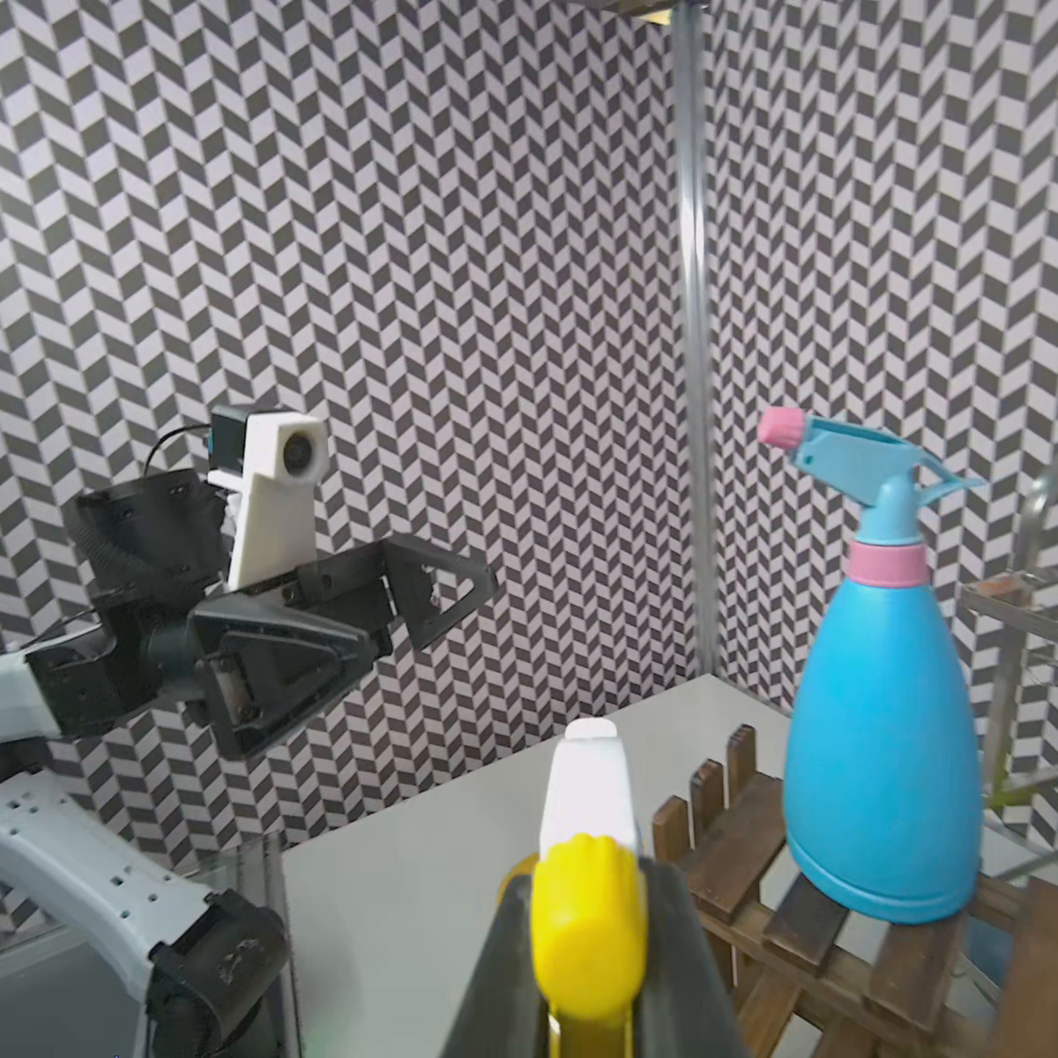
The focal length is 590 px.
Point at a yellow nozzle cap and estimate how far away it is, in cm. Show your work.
Pixel: (589, 890)
Edges: (531, 927), (645, 927)
Size in pixels = 645 - 531 = 114 px
True size ≈ 1.3 cm
Depth = focal length · true size / size in pixels = 590 · 1.3 / 114 = 6.7 cm
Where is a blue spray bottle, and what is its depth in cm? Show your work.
Pixel: (883, 758)
Edges: (869, 429), (902, 923)
Size in pixels = √((902 - 869)² + (923 - 429)²) = 495 px
True size ≈ 18.5 cm
Depth = focal length · true size / size in pixels = 590 · 18.5 / 495 = 22.1 cm
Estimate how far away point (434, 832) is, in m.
0.71
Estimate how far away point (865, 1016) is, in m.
0.22
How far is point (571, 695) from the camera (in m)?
0.94
